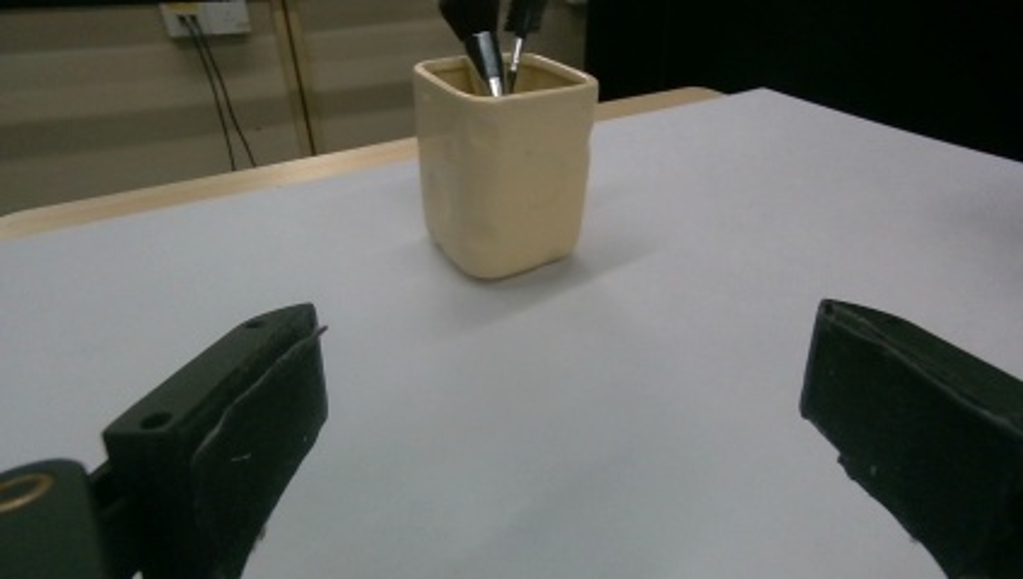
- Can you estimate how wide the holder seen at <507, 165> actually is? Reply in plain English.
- Best guess: 0.095 m.
